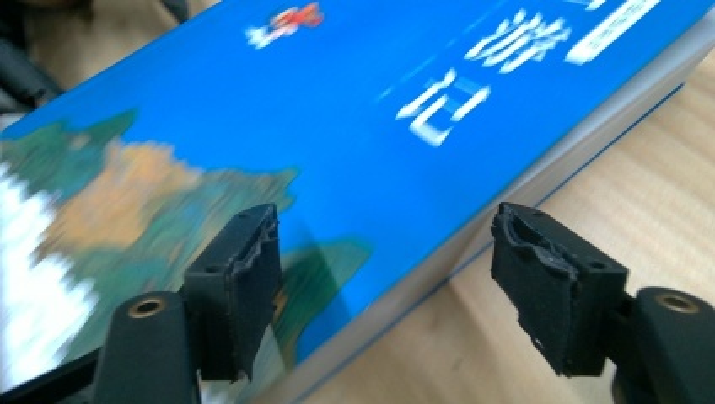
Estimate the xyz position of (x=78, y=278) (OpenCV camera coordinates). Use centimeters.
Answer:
(-7.3, 2.0, 9.6)

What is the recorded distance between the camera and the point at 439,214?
88 mm

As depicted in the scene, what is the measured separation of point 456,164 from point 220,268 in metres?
0.061

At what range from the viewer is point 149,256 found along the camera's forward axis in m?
0.097

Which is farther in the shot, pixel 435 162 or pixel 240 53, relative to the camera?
pixel 240 53

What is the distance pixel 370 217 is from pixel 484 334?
0.198 feet

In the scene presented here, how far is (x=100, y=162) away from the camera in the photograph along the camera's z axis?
0.420 ft

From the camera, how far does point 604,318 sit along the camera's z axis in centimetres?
6.5

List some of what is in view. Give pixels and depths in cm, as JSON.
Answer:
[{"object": "book", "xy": [338, 127], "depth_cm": 11.2}]

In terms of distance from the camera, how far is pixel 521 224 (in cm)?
8.3

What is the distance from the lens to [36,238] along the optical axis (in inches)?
4.19

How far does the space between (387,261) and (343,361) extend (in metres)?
0.049

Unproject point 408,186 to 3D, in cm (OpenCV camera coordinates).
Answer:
(1.3, -0.4, 9.3)

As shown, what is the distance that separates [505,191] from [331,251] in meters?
0.044

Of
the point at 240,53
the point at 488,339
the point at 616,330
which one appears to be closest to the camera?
the point at 616,330

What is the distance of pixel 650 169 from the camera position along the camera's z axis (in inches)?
5.25

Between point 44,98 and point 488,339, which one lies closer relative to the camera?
point 488,339

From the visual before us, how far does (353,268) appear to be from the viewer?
3.39 inches
